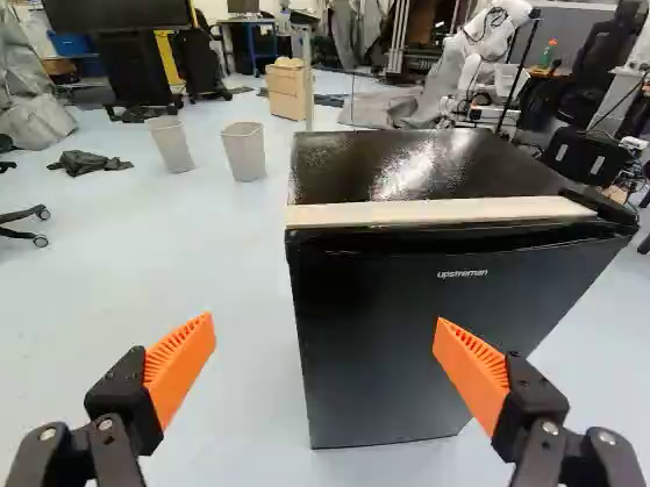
<question>The point at (x=408, y=54) closer than the point at (x=604, y=380)? (yes/no)</question>
<answer>no</answer>
<question>Compute the depth of the point at (x=279, y=23) in camera coordinates. [m]</question>
<answer>6.39 m</answer>
<question>If you measured from the camera, would the point at (x=384, y=19) or the point at (x=95, y=63) be closer?</question>
<answer>the point at (x=95, y=63)</answer>
<question>Tell me if the point at (x=191, y=360) is farther away than the point at (x=568, y=248). (yes/no)</question>
<answer>no</answer>
<question>How far is it from the point at (x=191, y=360) over to the point at (x=604, y=380)? [m]</question>
<answer>1.47 m</answer>
<question>How far is the point at (x=568, y=248) to the point at (x=384, y=19)? [m]</question>
<answer>7.64 m</answer>
